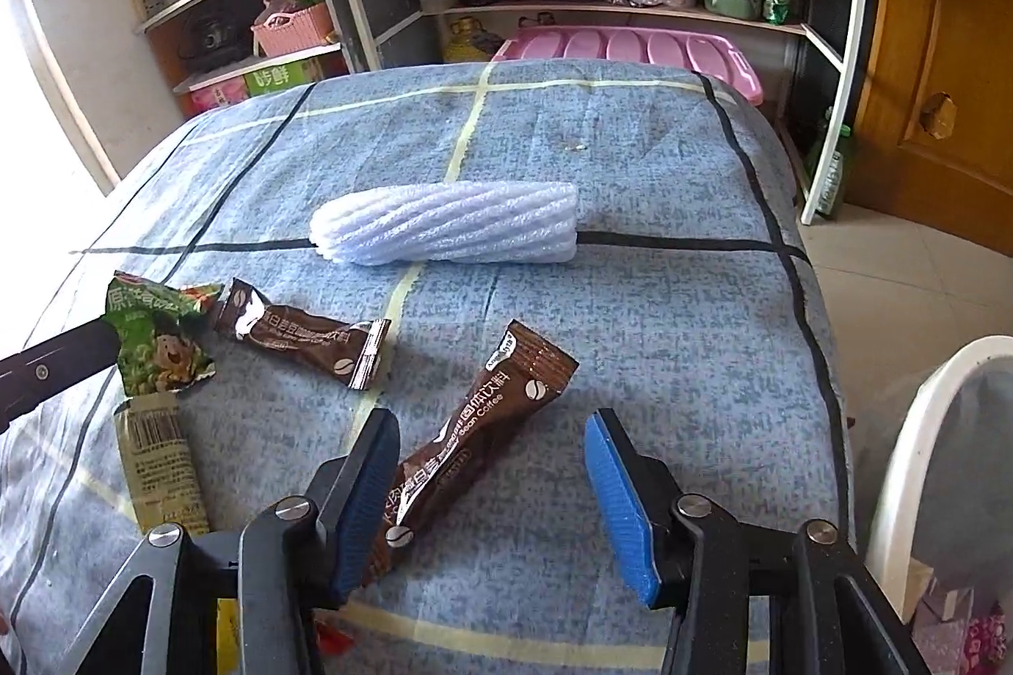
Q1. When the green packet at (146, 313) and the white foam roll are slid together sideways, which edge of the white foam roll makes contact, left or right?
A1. Left.

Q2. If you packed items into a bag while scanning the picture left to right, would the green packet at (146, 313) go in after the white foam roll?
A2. No.

